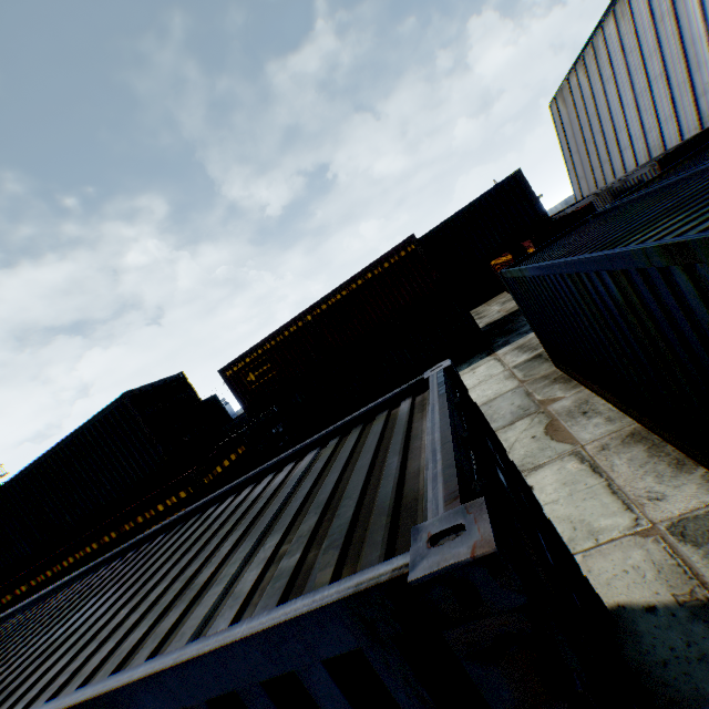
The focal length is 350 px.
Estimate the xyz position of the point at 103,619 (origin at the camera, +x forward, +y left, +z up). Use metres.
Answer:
(2.80, 1.98, -2.09)

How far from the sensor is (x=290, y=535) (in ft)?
7.25

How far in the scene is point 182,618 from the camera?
6.72 ft

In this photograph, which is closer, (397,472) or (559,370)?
(397,472)

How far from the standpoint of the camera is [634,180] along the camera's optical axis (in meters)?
15.2

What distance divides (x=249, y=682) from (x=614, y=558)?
4.39m

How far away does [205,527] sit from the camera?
3.54 metres

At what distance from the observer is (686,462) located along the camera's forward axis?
180 inches

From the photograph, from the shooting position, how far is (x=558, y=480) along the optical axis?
222 inches

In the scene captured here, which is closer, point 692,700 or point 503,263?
point 692,700

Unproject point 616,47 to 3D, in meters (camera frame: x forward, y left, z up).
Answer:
(21.41, -15.82, 18.56)

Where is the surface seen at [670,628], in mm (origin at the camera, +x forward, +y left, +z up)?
(3150, -2811, -2437)

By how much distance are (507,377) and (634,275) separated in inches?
316

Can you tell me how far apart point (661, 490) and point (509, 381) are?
20.7ft

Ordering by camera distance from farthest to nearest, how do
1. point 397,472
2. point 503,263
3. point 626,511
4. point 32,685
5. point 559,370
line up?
point 503,263 > point 559,370 > point 626,511 > point 32,685 > point 397,472

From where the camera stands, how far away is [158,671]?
144 cm

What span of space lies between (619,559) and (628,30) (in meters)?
29.0

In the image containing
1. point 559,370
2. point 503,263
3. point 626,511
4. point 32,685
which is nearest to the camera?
point 32,685

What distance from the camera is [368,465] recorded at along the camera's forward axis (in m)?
2.46

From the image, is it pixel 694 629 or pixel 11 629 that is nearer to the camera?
pixel 694 629

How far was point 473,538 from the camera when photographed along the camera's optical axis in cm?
106

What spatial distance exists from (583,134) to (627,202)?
28340mm

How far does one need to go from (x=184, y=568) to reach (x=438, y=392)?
244 cm
